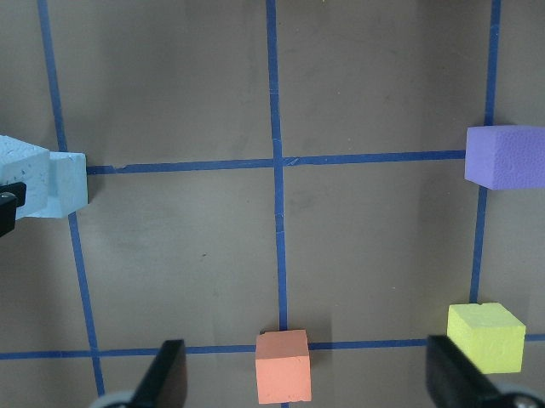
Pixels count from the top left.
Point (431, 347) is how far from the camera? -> 5.5 inches
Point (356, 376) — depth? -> 20.3 inches
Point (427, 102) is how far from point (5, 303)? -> 22.2 inches
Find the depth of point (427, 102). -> 17.2 inches
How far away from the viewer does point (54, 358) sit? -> 20.2 inches
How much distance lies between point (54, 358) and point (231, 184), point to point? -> 13.0 inches
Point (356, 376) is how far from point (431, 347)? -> 16.4 inches
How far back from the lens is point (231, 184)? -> 18.1 inches
